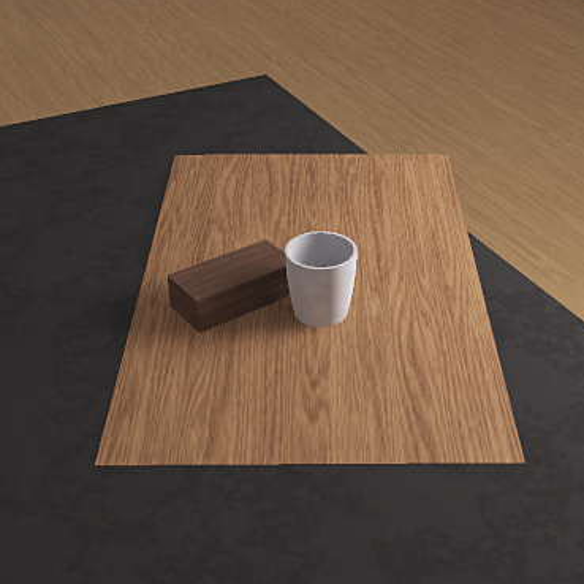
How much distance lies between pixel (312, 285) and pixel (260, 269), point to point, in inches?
2.9
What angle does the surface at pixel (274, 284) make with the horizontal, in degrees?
90
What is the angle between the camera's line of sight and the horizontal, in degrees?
34
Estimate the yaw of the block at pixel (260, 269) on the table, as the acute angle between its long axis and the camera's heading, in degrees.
55
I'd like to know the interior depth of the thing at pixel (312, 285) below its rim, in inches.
2.6
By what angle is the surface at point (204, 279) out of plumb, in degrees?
90
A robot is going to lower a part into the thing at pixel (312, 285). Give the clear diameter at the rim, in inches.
2.4
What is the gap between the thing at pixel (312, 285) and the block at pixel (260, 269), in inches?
0.3
